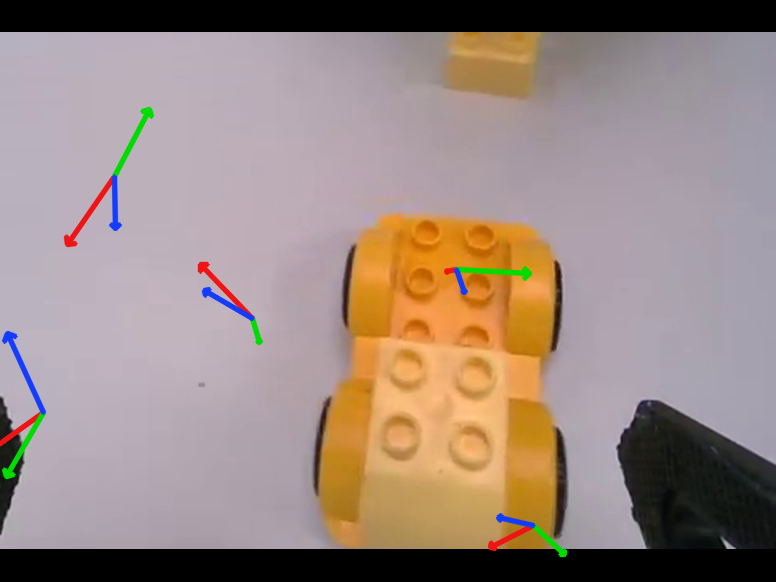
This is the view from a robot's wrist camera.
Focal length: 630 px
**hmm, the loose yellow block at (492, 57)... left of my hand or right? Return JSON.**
{"answer": "right"}

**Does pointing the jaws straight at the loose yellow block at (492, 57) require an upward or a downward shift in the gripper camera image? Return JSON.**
{"answer": "up"}

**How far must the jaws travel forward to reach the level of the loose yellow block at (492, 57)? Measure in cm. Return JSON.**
{"answer_cm": 15.9}

